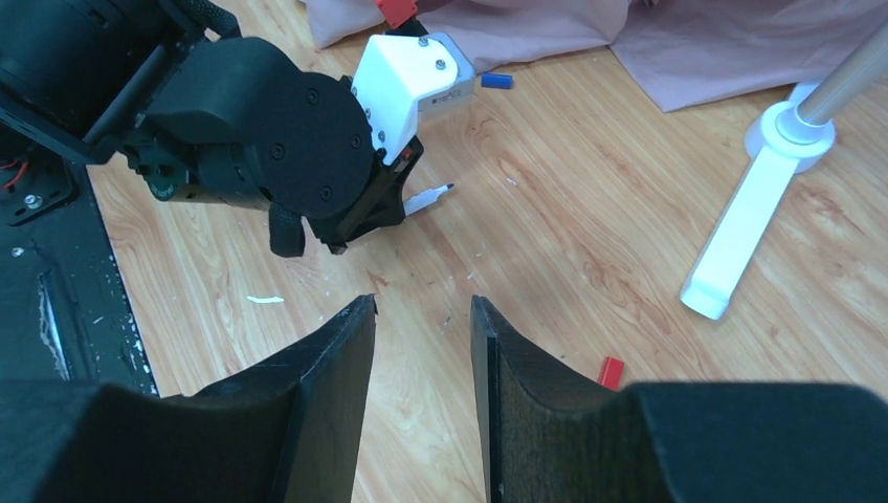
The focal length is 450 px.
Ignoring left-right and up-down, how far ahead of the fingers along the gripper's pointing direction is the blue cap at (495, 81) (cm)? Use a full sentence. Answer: The approach depth from the fingertips to the blue cap at (495, 81) is about 33.2 cm.
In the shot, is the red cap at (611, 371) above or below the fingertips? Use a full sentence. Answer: The red cap at (611, 371) appears below the fingertips in the shot.
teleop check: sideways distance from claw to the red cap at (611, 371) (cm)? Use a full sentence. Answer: To line the gripper up with the red cap at (611, 371), it needs to move 13.3 cm to the right.
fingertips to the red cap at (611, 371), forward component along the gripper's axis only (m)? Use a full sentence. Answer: Only counting the approach direction, the red cap at (611, 371) is forward of the fingertip plane by 0.065 m.
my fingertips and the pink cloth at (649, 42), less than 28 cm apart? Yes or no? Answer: no
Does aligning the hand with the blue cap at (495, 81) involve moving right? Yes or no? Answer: yes
